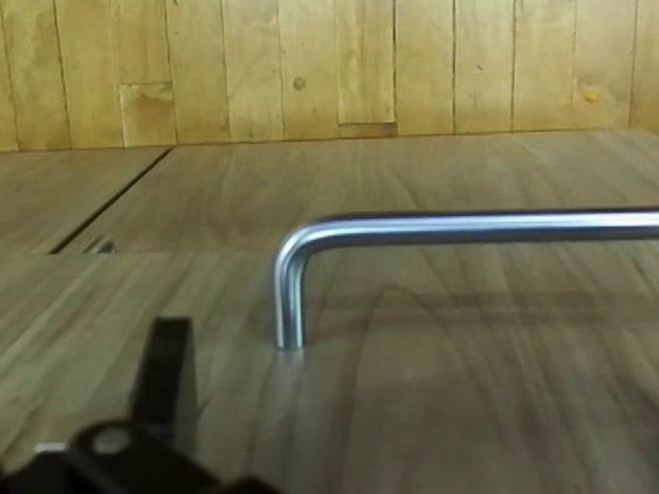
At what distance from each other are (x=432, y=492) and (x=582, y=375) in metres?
0.055

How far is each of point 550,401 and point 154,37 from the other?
2.629 feet

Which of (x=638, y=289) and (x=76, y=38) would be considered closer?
(x=638, y=289)

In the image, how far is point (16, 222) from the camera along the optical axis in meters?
0.601

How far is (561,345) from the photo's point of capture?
20.5 cm

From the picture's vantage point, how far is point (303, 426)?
173 millimetres

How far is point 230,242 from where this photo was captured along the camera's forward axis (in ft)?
1.793

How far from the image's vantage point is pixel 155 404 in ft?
0.409

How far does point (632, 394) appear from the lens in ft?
0.598

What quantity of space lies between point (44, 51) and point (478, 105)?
45.4cm

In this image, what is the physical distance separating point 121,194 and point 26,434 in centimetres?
53.5

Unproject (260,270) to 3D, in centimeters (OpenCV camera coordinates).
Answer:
(-2.1, 0.7, 26.2)

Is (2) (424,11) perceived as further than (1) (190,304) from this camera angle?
Yes

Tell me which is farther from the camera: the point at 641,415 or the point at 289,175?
the point at 289,175

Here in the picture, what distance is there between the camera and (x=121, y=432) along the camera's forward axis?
112 mm

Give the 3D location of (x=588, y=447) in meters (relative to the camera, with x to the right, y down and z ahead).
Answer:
(0.046, 0.036, 0.163)

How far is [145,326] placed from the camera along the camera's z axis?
0.739 ft

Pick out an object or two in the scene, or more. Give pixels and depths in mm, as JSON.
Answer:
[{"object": "silver drawer handle", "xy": [515, 227], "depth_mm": 196}]
